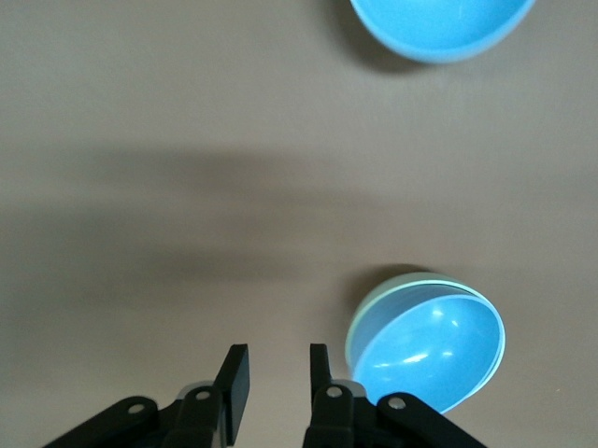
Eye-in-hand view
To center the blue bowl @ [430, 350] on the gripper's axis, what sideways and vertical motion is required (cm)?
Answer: Aligning the claw with the blue bowl @ [430, 350] in the gripper's frame takes 13.1 centimetres to the right and 6.8 centimetres down.
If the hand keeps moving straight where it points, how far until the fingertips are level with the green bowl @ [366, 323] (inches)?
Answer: The green bowl @ [366, 323] is 5.0 inches ahead.
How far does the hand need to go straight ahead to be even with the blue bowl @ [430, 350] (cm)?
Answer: Something like 17.0 centimetres.
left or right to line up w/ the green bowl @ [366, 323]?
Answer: right
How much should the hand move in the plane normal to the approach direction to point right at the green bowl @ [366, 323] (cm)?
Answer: The gripper should go 6.2 centimetres to the right and 2.6 centimetres down.
